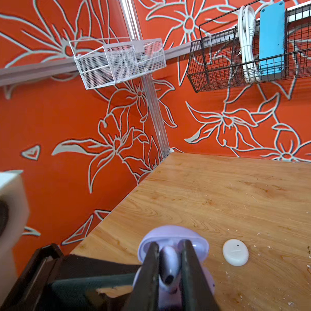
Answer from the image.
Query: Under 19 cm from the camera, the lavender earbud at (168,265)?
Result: Yes.
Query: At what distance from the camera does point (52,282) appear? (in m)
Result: 0.113 m.
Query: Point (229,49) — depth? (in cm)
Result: 52.2 cm.
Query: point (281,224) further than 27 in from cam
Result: No.
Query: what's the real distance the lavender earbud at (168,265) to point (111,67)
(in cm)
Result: 44.8 cm.
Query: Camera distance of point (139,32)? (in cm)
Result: 68.1 cm.
